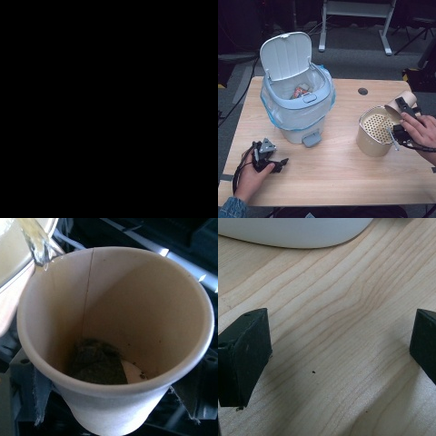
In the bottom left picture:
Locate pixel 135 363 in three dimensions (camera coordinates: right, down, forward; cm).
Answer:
(1.8, 2.6, 14.1)

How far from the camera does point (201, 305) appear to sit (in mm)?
70

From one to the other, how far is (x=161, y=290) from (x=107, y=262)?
0.027 meters

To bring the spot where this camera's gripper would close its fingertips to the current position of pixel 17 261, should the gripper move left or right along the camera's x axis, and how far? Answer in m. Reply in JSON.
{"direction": "left", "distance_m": 0.065}

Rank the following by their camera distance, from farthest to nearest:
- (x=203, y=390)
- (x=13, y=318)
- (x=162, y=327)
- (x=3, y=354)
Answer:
(x=3, y=354) → (x=13, y=318) → (x=162, y=327) → (x=203, y=390)

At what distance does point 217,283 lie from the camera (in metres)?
1.716

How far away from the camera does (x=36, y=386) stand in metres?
0.072

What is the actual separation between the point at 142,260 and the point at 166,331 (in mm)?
35

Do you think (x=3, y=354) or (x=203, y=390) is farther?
(x=3, y=354)

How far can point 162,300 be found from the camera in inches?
3.62

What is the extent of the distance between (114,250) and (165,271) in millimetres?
24

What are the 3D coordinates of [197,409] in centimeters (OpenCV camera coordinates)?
(3.4, 3.2, 7.9)

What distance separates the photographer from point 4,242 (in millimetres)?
131

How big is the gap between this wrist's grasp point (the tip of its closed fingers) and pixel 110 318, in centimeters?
1.8

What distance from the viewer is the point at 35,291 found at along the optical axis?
0.075m

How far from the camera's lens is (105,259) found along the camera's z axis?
0.091m

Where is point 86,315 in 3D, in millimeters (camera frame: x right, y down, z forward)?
(-14, -7, 123)

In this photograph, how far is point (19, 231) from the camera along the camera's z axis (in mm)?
135

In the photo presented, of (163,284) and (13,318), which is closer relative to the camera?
(163,284)

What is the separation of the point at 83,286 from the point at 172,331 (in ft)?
0.154

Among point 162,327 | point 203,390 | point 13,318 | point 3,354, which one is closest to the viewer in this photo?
point 203,390

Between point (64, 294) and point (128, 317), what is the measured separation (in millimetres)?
43

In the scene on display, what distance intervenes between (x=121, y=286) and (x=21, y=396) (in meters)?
0.068

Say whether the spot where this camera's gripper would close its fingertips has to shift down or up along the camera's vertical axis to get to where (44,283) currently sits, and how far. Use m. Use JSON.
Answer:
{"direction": "up", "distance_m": 0.024}

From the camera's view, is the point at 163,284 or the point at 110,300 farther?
the point at 110,300

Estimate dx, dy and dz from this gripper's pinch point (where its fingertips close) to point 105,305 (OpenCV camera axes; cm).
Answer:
(-0.1, -1.9, 0.5)

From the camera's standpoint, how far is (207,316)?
6.6 centimetres
